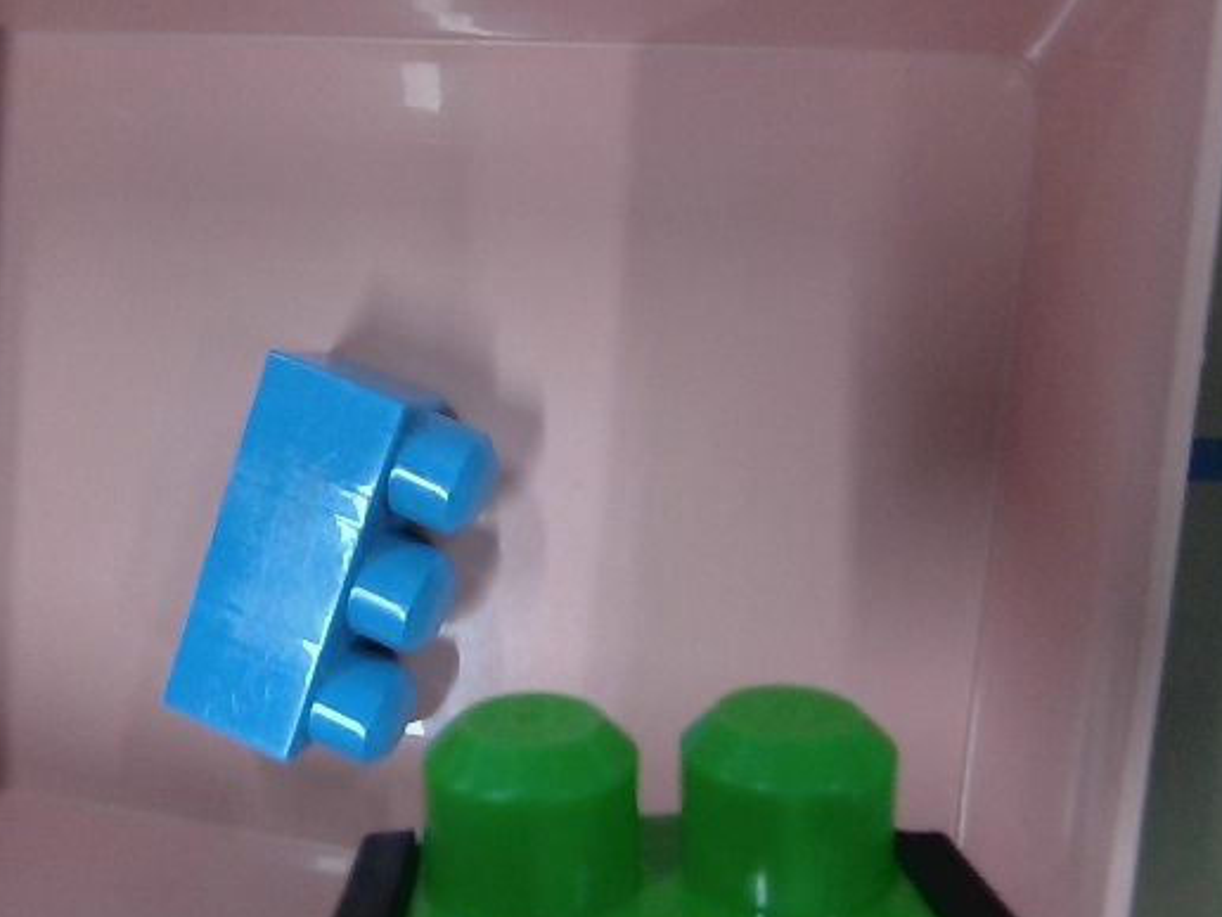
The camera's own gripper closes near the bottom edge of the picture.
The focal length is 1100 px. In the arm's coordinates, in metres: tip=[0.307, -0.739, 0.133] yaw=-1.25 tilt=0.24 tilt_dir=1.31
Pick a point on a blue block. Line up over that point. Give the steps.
Blue block: at (323, 581)
Where the gripper would land: (654, 882)
Gap right in the image ≈ -0.092 m
Gap up in the image ≈ 0.038 m
Image right, in the arm's axes = (cos(yaw), sin(yaw)) = (cos(-1.25), sin(-1.25)) = (0.315, -0.949)
Image up, in the arm's axes = (-sin(yaw), cos(yaw)) = (0.949, 0.315)
Move = gap right × image right + gap up × image up = -0.092 × (0.315, -0.949) + 0.038 × (0.949, 0.315) = (0.007, 0.099) m
New position = tip + move = (0.307, -0.739) + (0.007, 0.099) = (0.314, -0.640) m
Length of the move = √(0.007² + 0.099²) = 0.099 m
Lined up before the move (within 0.02 m)? 0.099 ≥ 0.02, so no
